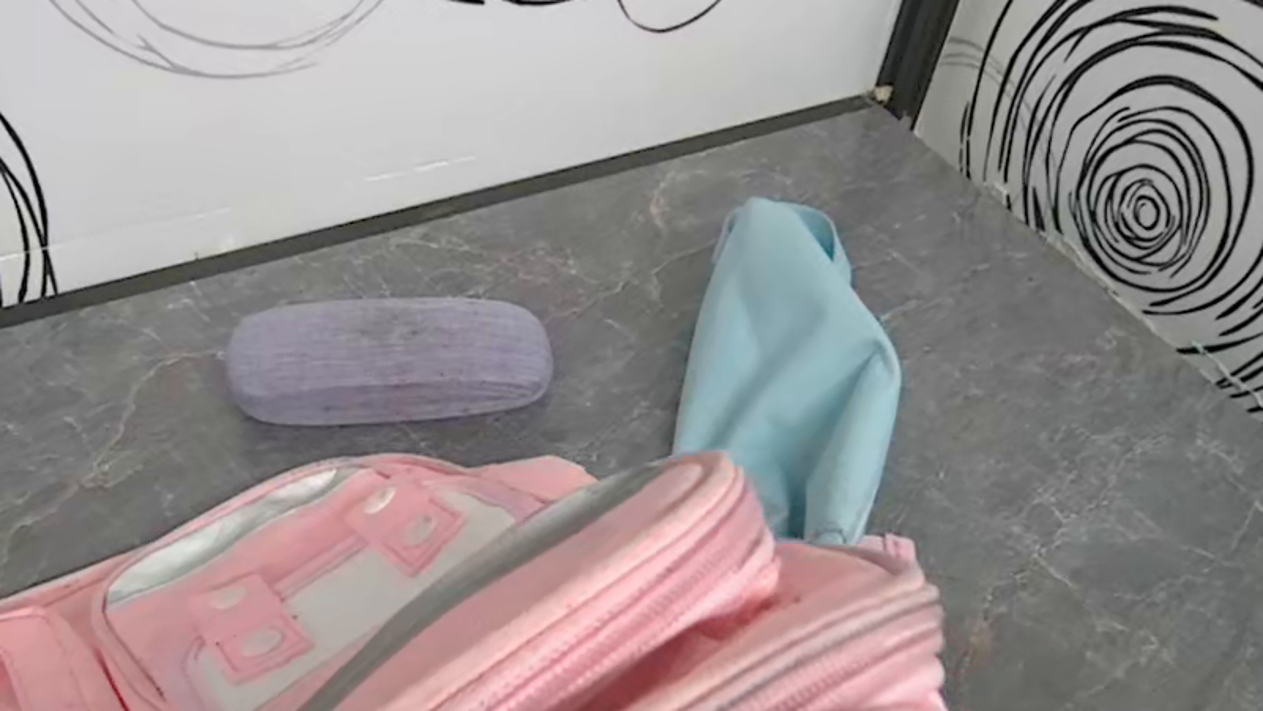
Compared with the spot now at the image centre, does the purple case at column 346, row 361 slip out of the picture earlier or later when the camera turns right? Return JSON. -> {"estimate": "earlier"}
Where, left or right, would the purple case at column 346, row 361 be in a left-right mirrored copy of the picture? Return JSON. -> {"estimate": "right"}
